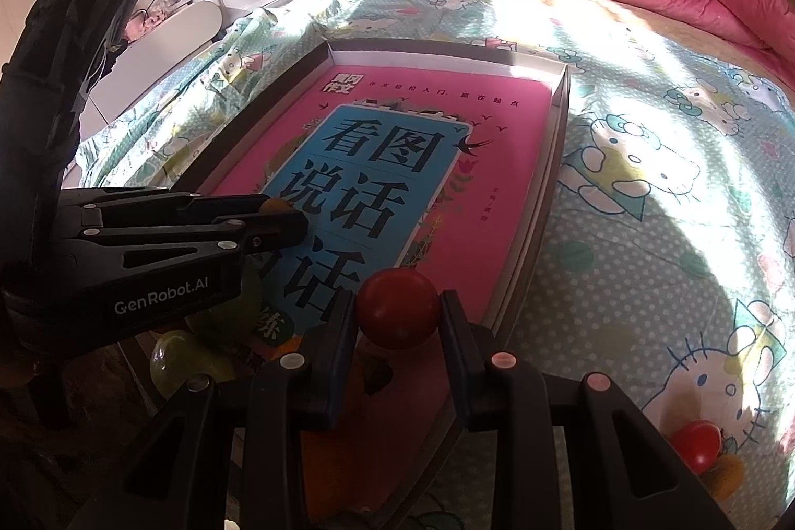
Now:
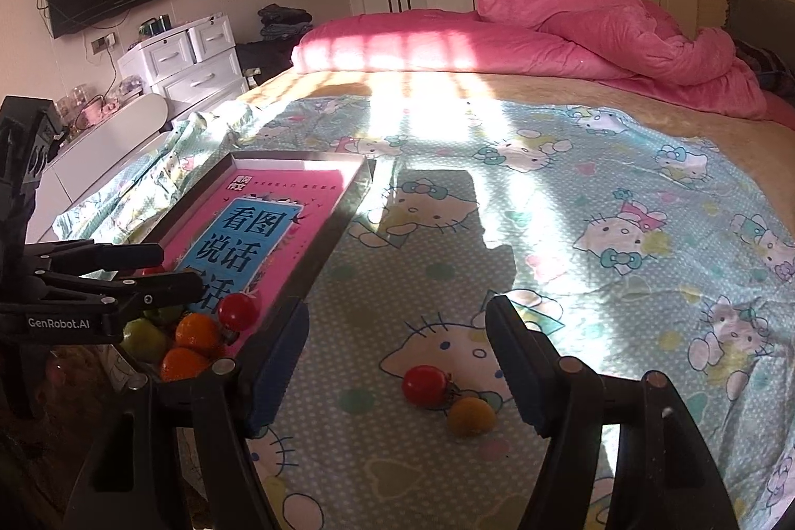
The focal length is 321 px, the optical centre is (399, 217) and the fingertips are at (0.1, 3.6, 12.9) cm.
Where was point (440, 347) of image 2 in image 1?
[698, 383]
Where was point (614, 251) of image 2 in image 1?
out of view
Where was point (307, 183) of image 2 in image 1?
[467, 90]
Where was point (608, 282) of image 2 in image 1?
out of view
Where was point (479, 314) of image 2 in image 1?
[733, 335]
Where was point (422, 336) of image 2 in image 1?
[684, 369]
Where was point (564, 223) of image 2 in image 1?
[772, 215]
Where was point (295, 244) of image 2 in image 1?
[476, 192]
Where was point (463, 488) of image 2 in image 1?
out of view
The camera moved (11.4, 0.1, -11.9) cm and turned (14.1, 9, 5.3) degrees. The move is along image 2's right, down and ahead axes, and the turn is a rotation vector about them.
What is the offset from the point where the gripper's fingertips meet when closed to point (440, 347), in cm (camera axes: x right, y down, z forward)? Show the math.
Match in image 1: (698, 383)
Lens distortion: too large to triangulate
Estimated depth ~ 20.7 cm
Right of the camera ~ 2.8 cm
Down from the camera ~ 9.0 cm
From the fingertips = (right, down, depth) - fingertips = (2.8, 9.0, 20.7) - (0.1, 3.6, 12.9) = (2.7, 5.4, 7.8) cm
Would the fingertips close on that exact spot? no
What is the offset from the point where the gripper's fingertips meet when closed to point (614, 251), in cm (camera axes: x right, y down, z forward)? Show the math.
Match in image 1: out of view, so can't triangulate
Estimated depth ~ 23.5 cm
Right of the camera ~ 18.8 cm
Down from the camera ~ 3.0 cm
From the fingertips = (right, down, depth) - fingertips = (18.8, 3.0, 23.5) - (0.1, 3.6, 12.9) = (18.7, -0.6, 10.6) cm
Would the fingertips close on that exact spot? no
